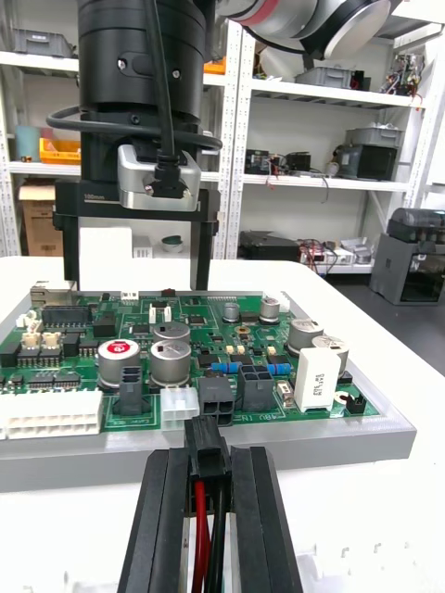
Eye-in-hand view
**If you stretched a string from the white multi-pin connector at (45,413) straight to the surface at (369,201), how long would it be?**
3.4 metres

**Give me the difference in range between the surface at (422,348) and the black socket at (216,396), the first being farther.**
1.8 metres

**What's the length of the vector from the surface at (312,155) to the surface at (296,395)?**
3.1 metres

